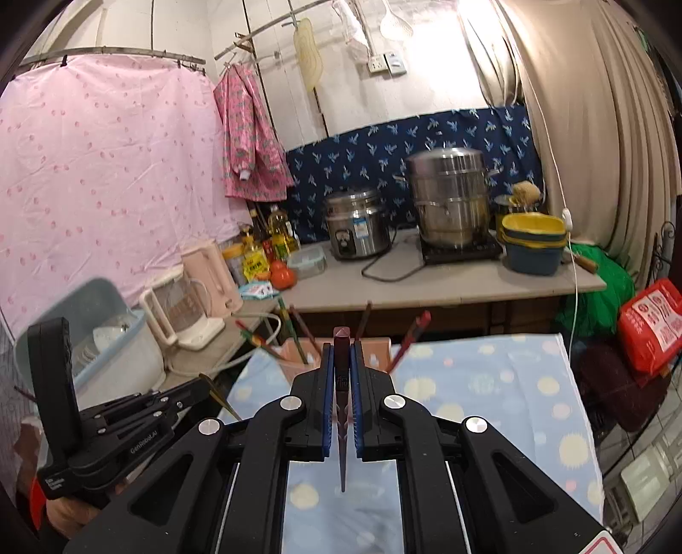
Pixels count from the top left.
1. Please report the distance between the lens and the spot at pixel (370,166). Report lengths in cm.
110.2 centimeters
2. Figure out whether the spot at pixel (484,297) or the spot at pixel (211,211) is nearer the camera.
the spot at pixel (484,297)
3. Give me the depth of the spot at pixel (117,295). Report lengths in cm.
51.7 centimeters
4. depth from camera for the spot at pixel (282,119)
Report lengths in cm.
118.3 centimeters
5. What's the camera depth reading for the spot at pixel (516,416)? Report lengths in cm.
32.9 centimeters
6. Give me the range from the camera to the spot at pixel (356,203). Report lengths in cm.
94.3 centimeters
